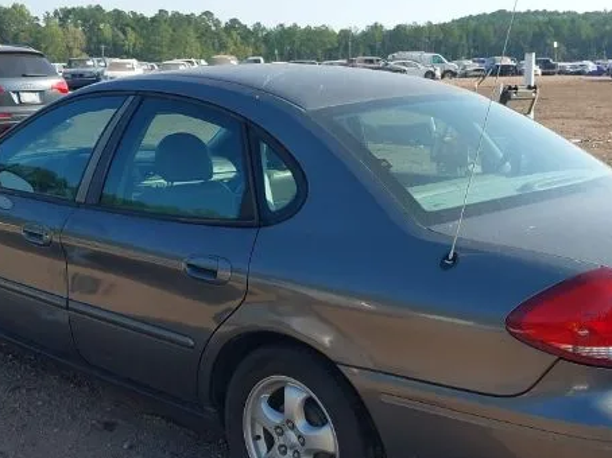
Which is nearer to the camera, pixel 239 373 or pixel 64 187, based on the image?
pixel 239 373

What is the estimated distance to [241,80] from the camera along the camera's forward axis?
3826 mm

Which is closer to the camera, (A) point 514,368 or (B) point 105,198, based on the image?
(A) point 514,368

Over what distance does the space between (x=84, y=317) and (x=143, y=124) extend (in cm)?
87

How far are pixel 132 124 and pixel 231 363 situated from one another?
46.2 inches

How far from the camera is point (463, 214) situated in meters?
3.05

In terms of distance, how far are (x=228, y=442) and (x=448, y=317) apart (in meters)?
1.19

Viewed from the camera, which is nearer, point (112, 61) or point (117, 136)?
point (117, 136)

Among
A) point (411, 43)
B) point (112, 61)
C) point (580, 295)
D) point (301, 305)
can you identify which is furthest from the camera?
point (411, 43)

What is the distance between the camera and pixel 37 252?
422 cm

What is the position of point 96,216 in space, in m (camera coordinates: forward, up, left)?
(3.94, 0.05, 0.89)

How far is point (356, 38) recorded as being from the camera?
73839 millimetres

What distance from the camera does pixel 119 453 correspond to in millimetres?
3997

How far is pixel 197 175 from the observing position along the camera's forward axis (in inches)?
144

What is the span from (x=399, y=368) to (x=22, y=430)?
218 cm

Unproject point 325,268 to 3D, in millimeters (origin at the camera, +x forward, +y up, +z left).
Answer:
(3043, -132, -65)

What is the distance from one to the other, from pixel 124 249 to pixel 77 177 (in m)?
0.57

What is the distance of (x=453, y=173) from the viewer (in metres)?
3.39

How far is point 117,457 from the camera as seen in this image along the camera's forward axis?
3.96 m

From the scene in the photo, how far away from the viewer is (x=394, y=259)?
291cm

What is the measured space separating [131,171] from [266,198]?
2.72 feet

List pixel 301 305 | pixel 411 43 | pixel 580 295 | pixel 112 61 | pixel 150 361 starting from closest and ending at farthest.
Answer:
pixel 580 295 → pixel 301 305 → pixel 150 361 → pixel 112 61 → pixel 411 43

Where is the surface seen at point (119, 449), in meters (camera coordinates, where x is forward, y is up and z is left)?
(4.04, -0.98, 0.83)
